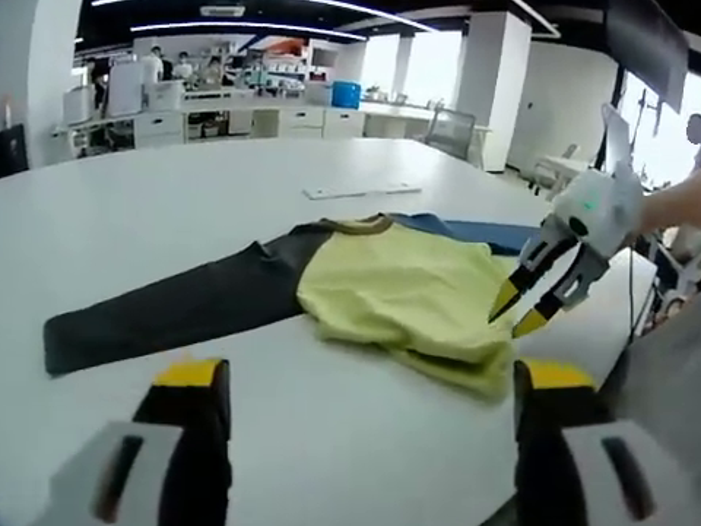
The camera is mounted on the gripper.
I'd like the distance from the camera to the counter at x=327, y=477. I need it in metres.
0.186 m
camera to the spot at x=240, y=285 distance pls
I need it in metres.
0.355 m
How far from the camera would you say the spot at x=433, y=162 is? I need it in metres.
1.005 m
Guess how far the spot at x=354, y=250 is from the lens. I need it in metres.
0.451 m
how far away is the spot at x=479, y=281 from the camera in this shot
I need it in metres.
0.403 m
How much distance separates the camera from the spot at x=305, y=209? I need it in metres.
0.560 m
Along the viewing direction, how far away is the spot at x=510, y=322? I need it in metres.
0.339 m
please estimate depth for the spot at x=542, y=187
I need it in metres.
2.849 m
